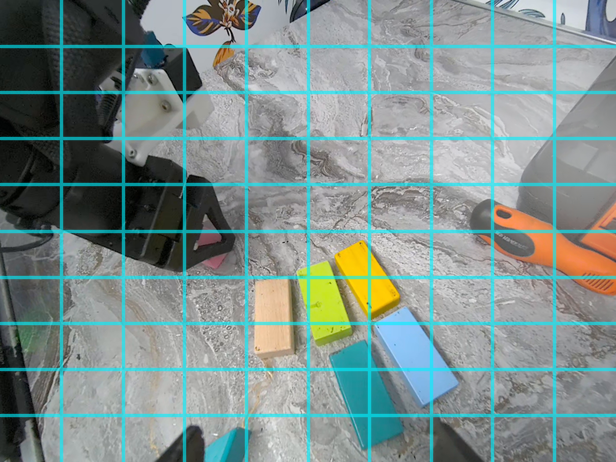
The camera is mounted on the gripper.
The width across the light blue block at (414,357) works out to 0.029 m.
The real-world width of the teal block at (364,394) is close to 0.029 m.
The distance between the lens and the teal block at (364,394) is 0.206 m.
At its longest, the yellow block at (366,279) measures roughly 0.062 m.
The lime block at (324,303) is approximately 0.030 m in width.
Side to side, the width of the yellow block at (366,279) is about 0.031 m.
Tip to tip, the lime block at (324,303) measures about 0.062 m.
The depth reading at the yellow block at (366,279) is 0.250 m.
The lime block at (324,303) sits 0.243 m from the camera.
